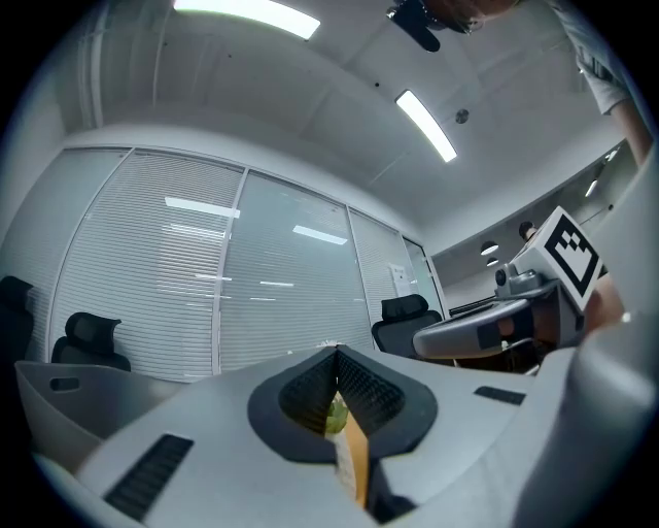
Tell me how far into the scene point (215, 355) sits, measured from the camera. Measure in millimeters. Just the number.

576

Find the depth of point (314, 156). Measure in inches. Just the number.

71.4

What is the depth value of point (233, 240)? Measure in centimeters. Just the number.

85.6

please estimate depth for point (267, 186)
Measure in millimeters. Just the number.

1177

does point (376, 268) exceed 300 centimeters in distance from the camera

no

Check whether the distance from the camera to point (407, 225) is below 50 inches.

no

